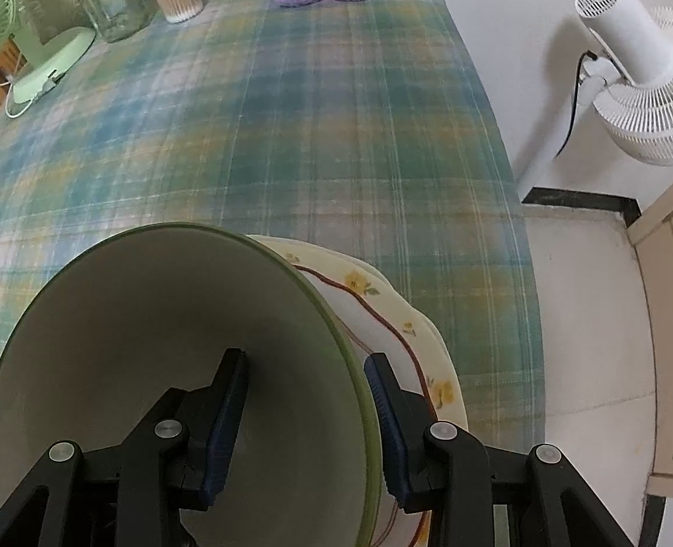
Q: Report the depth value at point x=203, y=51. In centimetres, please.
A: 31.6 centimetres or so.
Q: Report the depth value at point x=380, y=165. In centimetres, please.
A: 24.2 centimetres or so.
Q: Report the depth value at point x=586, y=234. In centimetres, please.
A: 97.9 centimetres or so.
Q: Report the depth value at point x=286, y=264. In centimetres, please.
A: 8.4 centimetres or so.
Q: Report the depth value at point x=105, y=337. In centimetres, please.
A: 11.0 centimetres or so.
